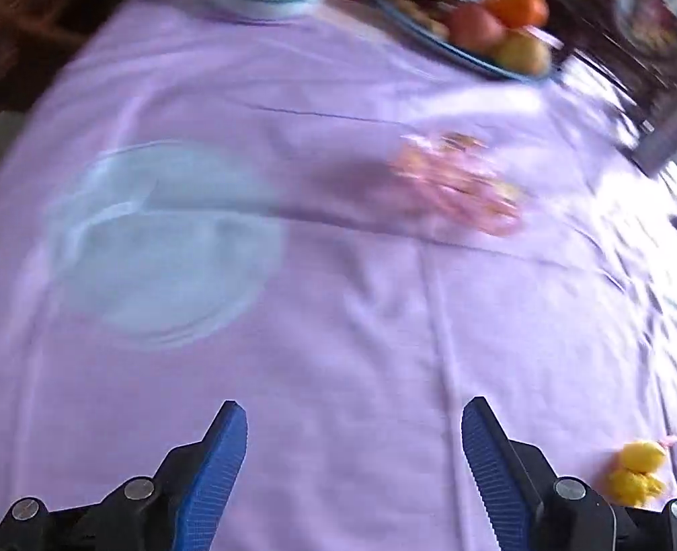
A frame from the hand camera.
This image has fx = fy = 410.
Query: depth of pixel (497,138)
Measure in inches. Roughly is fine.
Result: Around 16 in.
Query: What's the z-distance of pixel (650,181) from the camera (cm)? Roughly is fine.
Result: Around 50 cm.
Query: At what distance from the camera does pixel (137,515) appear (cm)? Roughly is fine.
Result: Around 6 cm.
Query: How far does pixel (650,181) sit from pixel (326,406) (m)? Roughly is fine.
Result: Around 0.61 m.
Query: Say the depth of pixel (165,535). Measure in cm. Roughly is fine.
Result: Around 6 cm.
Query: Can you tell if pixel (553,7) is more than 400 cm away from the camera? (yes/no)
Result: No.
